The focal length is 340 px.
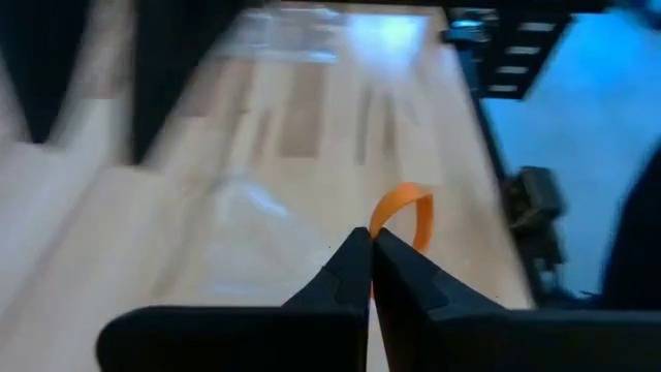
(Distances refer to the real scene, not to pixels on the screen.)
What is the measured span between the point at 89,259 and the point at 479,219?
35.6 cm

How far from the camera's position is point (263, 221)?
314mm

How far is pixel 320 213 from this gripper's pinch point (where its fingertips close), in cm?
21.3

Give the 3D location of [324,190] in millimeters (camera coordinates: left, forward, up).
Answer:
(9, 338, -2)

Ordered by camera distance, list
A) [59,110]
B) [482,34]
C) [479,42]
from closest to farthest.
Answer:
[59,110] → [479,42] → [482,34]

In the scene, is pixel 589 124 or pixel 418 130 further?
pixel 589 124

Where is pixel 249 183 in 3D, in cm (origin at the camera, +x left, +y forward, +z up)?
(8.6, 34.2, 0.6)

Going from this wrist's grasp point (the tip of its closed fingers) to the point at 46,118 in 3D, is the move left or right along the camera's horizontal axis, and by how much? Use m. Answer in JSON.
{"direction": "left", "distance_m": 0.110}

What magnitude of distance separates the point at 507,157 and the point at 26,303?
469 mm

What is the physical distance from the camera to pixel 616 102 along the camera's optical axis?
4.858 feet

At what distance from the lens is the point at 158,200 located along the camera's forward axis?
1.074ft

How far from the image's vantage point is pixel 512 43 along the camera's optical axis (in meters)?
0.593

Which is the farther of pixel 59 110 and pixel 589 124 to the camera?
pixel 589 124

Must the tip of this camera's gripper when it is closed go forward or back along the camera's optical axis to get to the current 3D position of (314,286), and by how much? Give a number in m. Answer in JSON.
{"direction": "back", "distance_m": 0.043}

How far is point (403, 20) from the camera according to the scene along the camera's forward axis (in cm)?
55.2

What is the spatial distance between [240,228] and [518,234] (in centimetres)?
25.5

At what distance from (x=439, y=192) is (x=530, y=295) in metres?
0.119

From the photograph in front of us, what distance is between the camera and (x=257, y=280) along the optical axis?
280 mm

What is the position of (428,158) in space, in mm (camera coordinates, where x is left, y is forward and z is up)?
(-104, 366, 33)

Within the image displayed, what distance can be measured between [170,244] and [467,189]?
0.951ft

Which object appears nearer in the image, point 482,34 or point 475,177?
point 475,177

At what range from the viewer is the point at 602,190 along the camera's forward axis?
1.175 m

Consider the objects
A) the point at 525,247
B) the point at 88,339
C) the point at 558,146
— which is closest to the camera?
the point at 88,339

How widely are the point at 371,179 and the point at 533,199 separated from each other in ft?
0.483

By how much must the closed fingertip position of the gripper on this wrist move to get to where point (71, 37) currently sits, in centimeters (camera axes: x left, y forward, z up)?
(10.4, 0.9, 7.3)

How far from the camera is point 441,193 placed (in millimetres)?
338

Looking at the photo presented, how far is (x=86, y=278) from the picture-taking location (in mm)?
278
